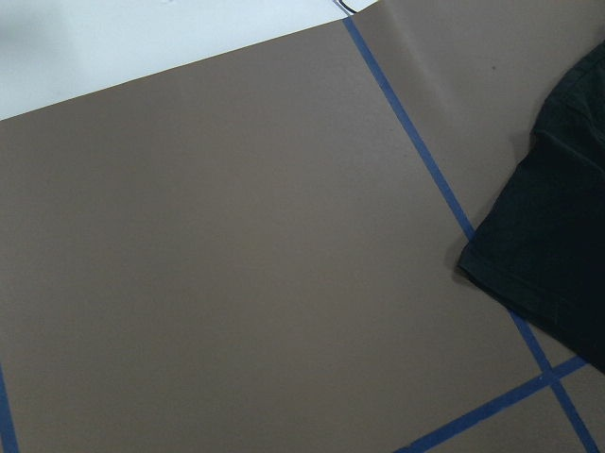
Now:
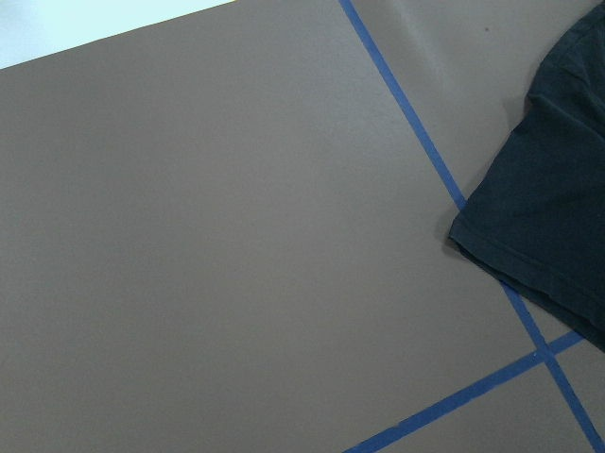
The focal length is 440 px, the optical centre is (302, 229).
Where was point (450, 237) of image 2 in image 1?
[459, 265]
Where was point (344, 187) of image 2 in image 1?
[360, 217]
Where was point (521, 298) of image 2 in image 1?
[527, 324]
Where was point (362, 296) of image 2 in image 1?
[377, 321]
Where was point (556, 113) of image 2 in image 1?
[560, 148]
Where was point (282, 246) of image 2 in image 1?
[301, 273]
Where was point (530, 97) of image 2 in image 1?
[535, 132]
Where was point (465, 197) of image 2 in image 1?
[474, 227]
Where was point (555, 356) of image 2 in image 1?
[560, 379]
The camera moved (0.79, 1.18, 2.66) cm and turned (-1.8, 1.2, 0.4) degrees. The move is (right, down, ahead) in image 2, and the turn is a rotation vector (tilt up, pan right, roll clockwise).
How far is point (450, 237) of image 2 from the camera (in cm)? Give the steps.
Same point in image 1: (459, 265)
Lens distortion: small
With the camera's turn undone = (459, 265) rotated by (1.8, -1.2, -0.4) degrees = (449, 250)
Disparity in y = 250 - 237 = 13 px
Pixels from centre = 250 - 229 = 21 px
Depth = (focal length * move down - pixels from centre * move ahead) / disparity = (440 * 1.18 - 21 * 2.66) / 13 = (519.2 - 55.86) / 13 = 463.34 / 13 = 35.6 cm
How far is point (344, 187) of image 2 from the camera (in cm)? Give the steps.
Same point in image 1: (360, 217)
Lens distortion: small
With the camera's turn undone = (360, 217) rotated by (1.8, -1.2, -0.4) degrees = (351, 203)
Disparity in y = 203 - 187 = 16 px
Pixels from centre = 203 - 229 = -26 px
Depth = (focal length * move down - pixels from centre * move ahead) / disparity = (440 * 1.18 - (-26) * 2.66) / 16 = (519.2 - (-69.16)) / 16 = 588.36 / 16 = 36.8 cm
